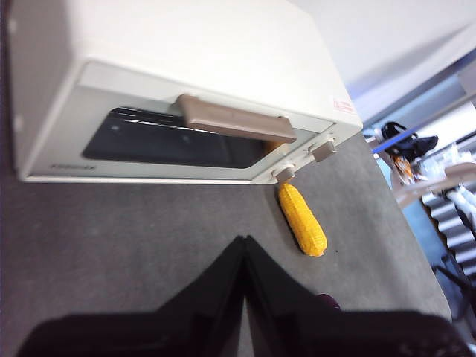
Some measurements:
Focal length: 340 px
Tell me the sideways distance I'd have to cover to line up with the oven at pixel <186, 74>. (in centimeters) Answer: 5 cm left
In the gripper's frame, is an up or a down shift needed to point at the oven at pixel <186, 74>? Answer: up
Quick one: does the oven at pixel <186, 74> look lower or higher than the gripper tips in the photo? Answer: higher
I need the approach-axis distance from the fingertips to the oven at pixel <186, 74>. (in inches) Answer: ~7 in
